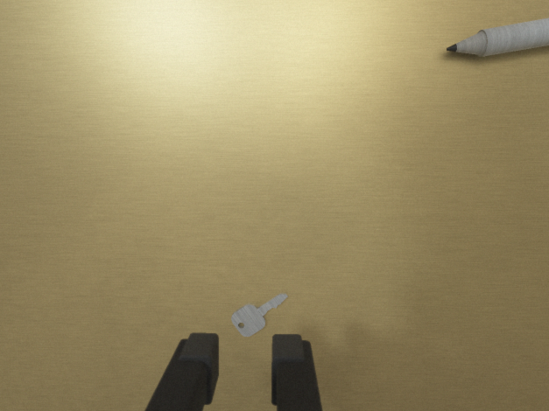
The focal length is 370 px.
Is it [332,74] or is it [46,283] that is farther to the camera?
[46,283]

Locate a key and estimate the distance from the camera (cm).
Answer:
[255, 315], 23.6 cm

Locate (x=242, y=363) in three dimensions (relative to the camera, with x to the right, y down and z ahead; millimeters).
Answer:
(-21, 105, 245)

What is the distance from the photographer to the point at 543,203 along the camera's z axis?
219 millimetres

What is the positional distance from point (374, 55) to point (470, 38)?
5.0cm

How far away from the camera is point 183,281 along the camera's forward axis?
0.782 feet

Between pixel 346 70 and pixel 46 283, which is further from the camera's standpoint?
pixel 46 283

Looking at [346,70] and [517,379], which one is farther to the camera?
[517,379]

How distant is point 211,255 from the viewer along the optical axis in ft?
0.771

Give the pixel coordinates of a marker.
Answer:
[509, 38]

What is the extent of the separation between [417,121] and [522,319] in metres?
0.142

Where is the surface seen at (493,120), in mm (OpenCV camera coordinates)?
(127, -50, 214)

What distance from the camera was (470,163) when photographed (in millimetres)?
218

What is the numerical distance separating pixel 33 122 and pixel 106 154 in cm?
4.9

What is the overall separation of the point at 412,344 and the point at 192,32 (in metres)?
0.236

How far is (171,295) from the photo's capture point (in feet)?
0.788

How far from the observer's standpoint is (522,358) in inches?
9.23

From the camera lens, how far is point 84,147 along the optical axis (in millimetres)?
229

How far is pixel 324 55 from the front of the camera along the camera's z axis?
21.4cm
